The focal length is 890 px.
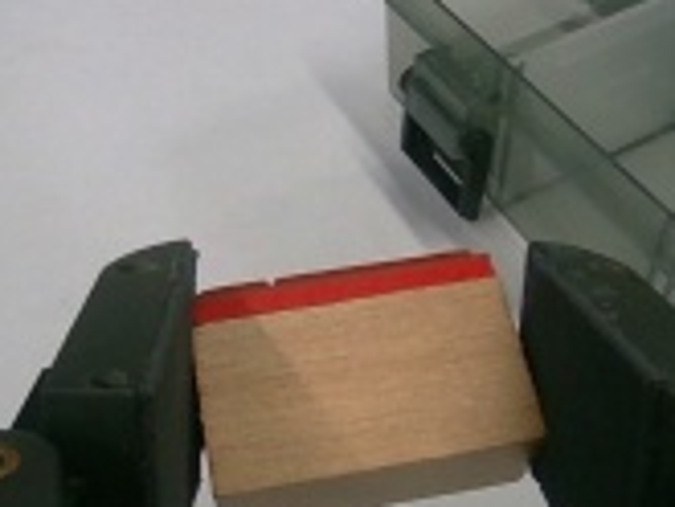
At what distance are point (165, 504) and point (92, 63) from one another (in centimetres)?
19.8

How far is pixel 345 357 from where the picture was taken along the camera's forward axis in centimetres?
9.7

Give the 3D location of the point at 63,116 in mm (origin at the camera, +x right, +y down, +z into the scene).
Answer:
(-73, -36, 237)

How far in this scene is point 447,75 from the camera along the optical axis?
18.7 centimetres

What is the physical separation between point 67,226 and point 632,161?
0.442ft

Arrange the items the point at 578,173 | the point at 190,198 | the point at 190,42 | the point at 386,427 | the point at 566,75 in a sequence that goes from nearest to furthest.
the point at 386,427 < the point at 578,173 < the point at 566,75 < the point at 190,198 < the point at 190,42

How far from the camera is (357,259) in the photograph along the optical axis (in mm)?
202

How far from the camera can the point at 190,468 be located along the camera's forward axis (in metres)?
0.088

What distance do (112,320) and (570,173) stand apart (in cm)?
10.7

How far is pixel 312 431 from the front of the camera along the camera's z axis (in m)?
0.092

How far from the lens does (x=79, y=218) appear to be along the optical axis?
0.702 feet

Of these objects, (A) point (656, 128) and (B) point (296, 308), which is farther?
(A) point (656, 128)

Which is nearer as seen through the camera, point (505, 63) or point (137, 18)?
point (505, 63)

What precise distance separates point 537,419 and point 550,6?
0.172m

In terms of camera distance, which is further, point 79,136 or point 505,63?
point 79,136

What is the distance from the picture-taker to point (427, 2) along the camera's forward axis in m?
0.191

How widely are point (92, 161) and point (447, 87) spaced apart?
9.4 cm

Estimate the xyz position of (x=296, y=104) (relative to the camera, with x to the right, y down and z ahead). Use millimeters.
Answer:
(-11, -38, 235)

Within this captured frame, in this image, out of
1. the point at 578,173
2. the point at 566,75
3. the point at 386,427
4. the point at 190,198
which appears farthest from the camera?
the point at 190,198

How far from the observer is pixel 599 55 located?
187 millimetres

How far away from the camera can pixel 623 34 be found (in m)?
0.187

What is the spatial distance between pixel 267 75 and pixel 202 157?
0.110 feet

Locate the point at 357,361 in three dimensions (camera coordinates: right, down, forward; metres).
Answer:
(0.002, 0.012, 0.096)
